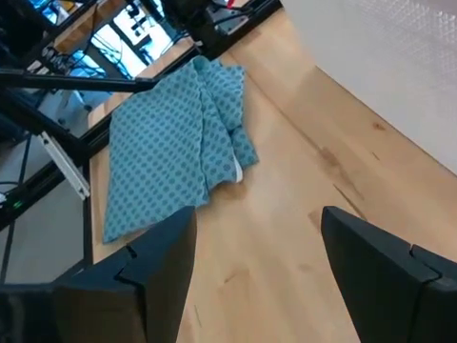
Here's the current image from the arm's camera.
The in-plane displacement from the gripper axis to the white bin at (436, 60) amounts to 4.5 in to the right and 2.1 in up.
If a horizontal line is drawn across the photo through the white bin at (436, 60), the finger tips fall below it.
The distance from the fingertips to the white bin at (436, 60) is 6.5 in.
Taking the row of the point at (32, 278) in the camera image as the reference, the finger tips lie above it.
